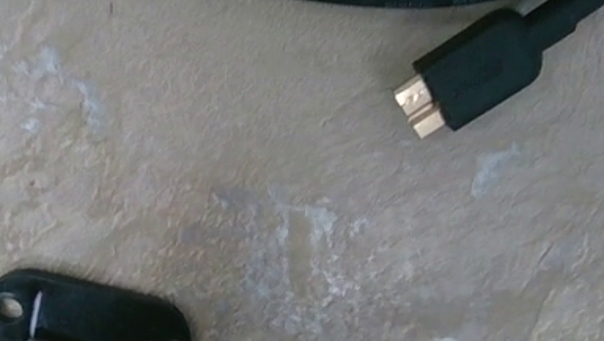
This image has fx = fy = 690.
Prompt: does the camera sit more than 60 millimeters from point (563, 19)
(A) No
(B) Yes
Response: (B) Yes

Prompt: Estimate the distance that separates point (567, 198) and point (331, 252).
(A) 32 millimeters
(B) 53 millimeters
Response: (B) 53 millimeters

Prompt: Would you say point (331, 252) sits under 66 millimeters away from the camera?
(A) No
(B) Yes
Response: (A) No

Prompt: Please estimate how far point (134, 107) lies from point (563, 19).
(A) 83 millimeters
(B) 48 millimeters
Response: (A) 83 millimeters

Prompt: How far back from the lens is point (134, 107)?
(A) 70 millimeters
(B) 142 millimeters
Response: (B) 142 millimeters

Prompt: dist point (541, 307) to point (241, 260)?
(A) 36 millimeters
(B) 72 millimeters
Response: (B) 72 millimeters

